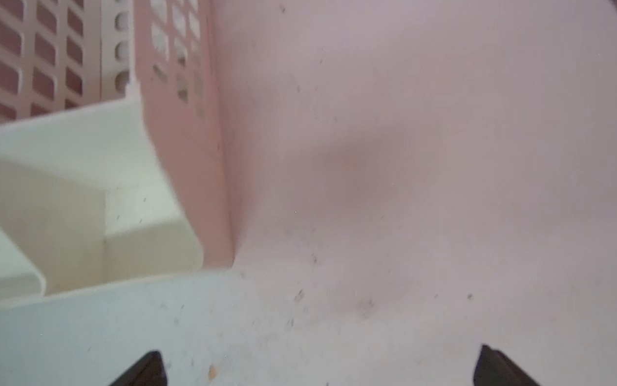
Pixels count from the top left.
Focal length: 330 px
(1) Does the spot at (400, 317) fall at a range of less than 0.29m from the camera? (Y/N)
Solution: Y.
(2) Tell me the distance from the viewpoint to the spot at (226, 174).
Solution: Approximately 0.218m.
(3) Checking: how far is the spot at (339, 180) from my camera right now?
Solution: Approximately 0.209m.
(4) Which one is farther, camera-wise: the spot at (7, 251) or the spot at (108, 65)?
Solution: The spot at (108, 65).
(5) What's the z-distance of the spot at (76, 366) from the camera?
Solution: Approximately 0.206m.
